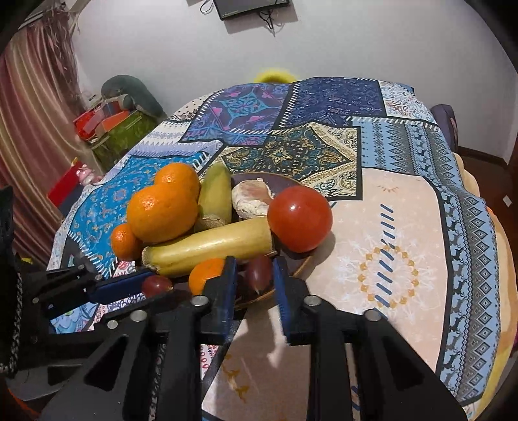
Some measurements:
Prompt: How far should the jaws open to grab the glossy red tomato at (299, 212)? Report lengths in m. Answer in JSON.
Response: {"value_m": 0.046}

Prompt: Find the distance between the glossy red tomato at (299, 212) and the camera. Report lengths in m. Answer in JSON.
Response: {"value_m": 0.130}

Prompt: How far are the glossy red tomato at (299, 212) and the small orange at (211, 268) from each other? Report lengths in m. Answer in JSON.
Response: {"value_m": 0.069}

